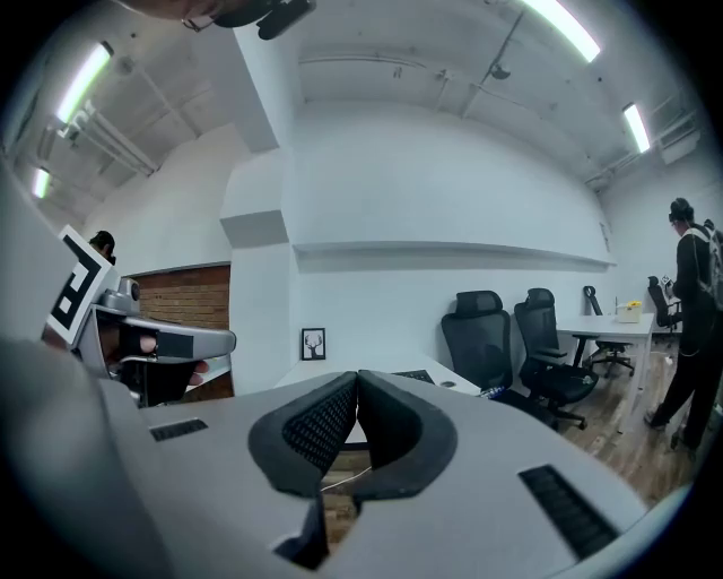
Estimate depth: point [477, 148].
117.7 cm
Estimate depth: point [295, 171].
104.0 cm
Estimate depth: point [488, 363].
91.3 cm
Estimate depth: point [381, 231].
100.8 cm
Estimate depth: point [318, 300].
110.7 cm
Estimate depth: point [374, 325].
110.0 cm
